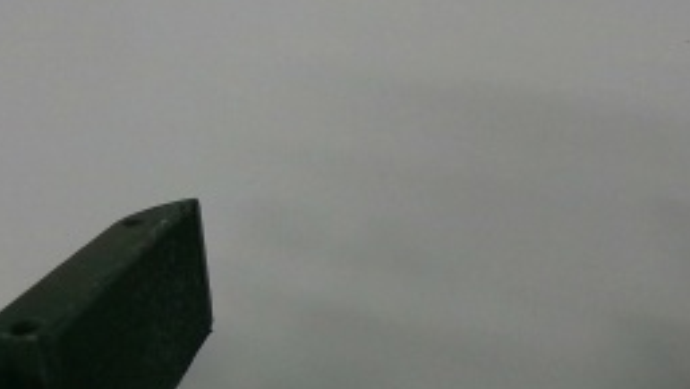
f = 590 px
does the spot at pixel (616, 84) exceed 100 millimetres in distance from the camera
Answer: Yes
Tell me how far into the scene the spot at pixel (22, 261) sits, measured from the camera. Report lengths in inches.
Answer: Estimated at 5.4 inches.
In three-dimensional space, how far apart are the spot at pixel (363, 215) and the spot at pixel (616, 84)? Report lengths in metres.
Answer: About 0.075 metres, straight-line.
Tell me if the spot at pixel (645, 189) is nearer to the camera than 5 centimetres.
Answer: No
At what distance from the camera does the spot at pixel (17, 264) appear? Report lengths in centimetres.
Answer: The spot at pixel (17, 264) sits about 13.6 centimetres away.
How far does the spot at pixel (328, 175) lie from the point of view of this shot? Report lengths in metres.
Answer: About 0.139 metres.
